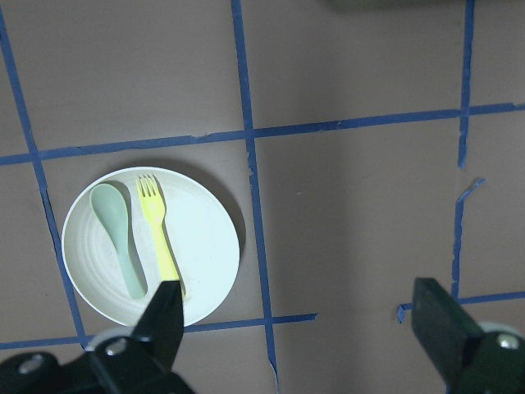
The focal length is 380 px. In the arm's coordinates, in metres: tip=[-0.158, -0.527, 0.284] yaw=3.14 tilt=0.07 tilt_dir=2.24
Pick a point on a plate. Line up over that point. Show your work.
Plate: at (201, 233)
Going straight down, the gripper lands at: (273, 165)
Error right in the picture ≈ -0.087 m
Error up in the picture ≈ -0.080 m
Picture right, in the arm's axes = (cos(yaw), sin(yaw)) = (cos(3.14), sin(3.14)) = (-1.000, 0.002)
Picture up, in the arm's axes = (-sin(yaw), cos(yaw)) = (-0.002, -1.000)
Move = error right · picture right + error up · picture up = -0.087 · (-1.000, 0.002) + (-0.080) · (-0.002, -1.000) = (0.087, 0.080) m
Goal = tip + move = (-0.158, -0.527) + (0.087, 0.080) = (-0.071, -0.447) m
Length of the move = √(0.087² + 0.080²) = 0.118 m
Lined up to begin with (within 0.02 m)? 0.118 ≥ 0.02, so no
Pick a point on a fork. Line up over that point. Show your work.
Fork: at (152, 203)
Going straight down, the gripper lands at: (273, 165)
Error right in the picture ≈ -0.138 m
Error up in the picture ≈ -0.038 m
Picture right, in the arm's axes = (cos(yaw), sin(yaw)) = (cos(3.14), sin(3.14)) = (-1.000, 0.002)
Picture up, in the arm's axes = (-sin(yaw), cos(yaw)) = (-0.002, -1.000)
Move = error right · picture right + error up · picture up = -0.138 · (-1.000, 0.002) + (-0.038) · (-0.002, -1.000) = (0.138, 0.038) m
Goal = tip + move = (-0.158, -0.527) + (0.138, 0.038) = (-0.020, -0.489) m
Length of the move = √(0.138² + 0.038²) = 0.143 m
Lined up to begin with (within 0.02 m)? 0.143 ≥ 0.02, so no
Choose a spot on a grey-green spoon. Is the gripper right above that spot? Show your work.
Grey-green spoon: at (108, 204)
Going straight down, the gripper lands at: (273, 165)
Error right in the picture ≈ -0.191 m
Error up in the picture ≈ -0.041 m
Picture right, in the arm's axes = (cos(yaw), sin(yaw)) = (cos(3.14), sin(3.14)) = (-1.000, 0.002)
Picture up, in the arm's axes = (-sin(yaw), cos(yaw)) = (-0.002, -1.000)
Move = error right · picture right + error up · picture up = -0.191 · (-1.000, 0.002) + (-0.041) · (-0.002, -1.000) = (0.191, 0.041) m
Goal = tip + move = (-0.158, -0.527) + (0.191, 0.041) = (0.033, -0.486) m
Length of the move = √(0.191² + 0.041²) = 0.195 m
Lined up (within 0.02 m)? 0.195 ≥ 0.02, so no
